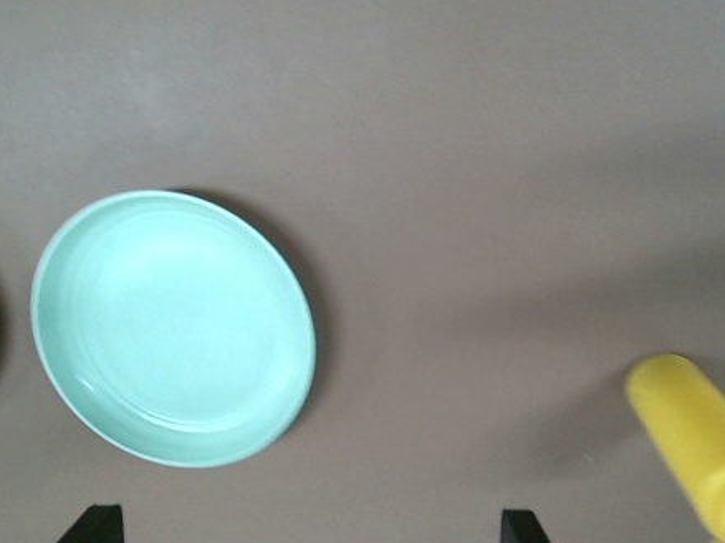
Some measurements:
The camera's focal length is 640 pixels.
The breadth of the mint-green plate is about 0.200 m.
The picture puts the mint-green plate at a depth of 0.454 m.
